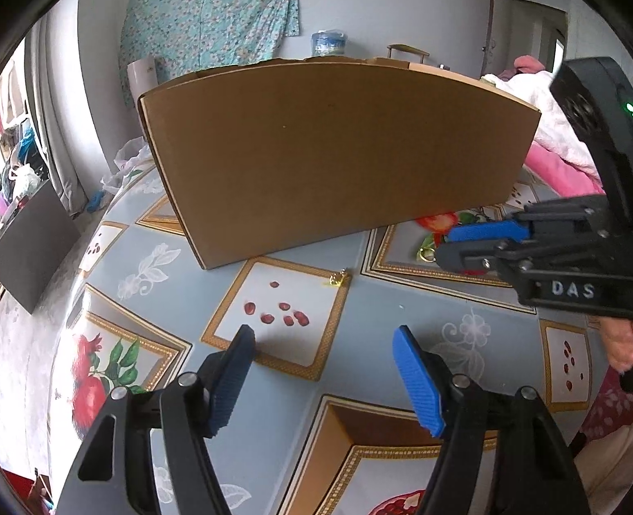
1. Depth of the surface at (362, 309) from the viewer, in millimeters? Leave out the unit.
137
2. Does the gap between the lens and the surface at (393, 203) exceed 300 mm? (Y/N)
N.
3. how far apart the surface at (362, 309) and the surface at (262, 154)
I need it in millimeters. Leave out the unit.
97
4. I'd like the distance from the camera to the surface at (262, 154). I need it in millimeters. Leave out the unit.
112
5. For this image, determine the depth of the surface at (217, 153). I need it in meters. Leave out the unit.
0.104
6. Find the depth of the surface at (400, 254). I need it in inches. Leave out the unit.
6.5
